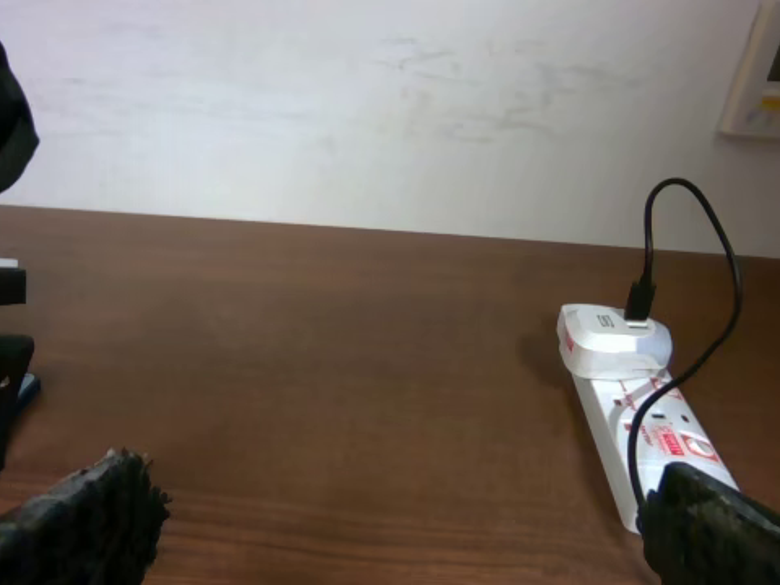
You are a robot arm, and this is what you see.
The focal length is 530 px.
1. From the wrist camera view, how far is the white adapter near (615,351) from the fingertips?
Estimated at 28.7 cm.
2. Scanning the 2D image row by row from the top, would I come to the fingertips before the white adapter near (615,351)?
No.
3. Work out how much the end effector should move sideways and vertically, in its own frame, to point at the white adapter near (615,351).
Move 13.6 cm to the right and 11.0 cm down.
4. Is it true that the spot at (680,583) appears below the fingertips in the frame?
Yes.
